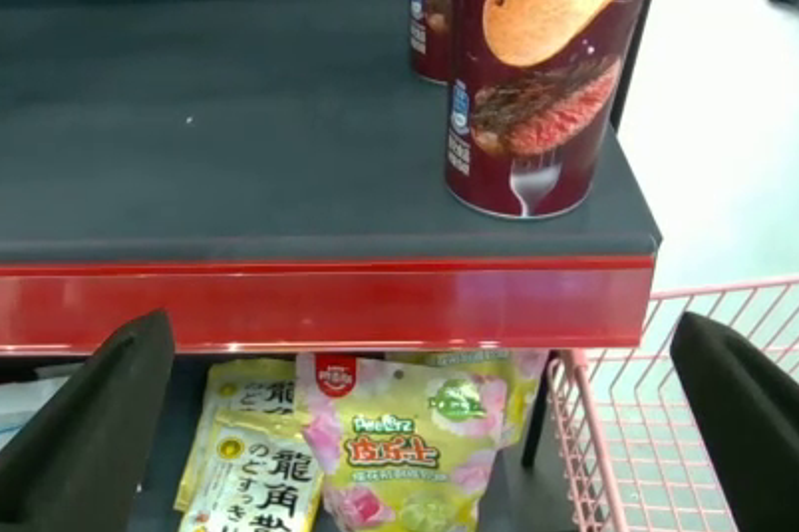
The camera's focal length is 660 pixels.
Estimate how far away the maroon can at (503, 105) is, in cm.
25.0
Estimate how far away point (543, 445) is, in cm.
119.9
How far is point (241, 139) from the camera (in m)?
0.334
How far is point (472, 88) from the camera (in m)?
0.245
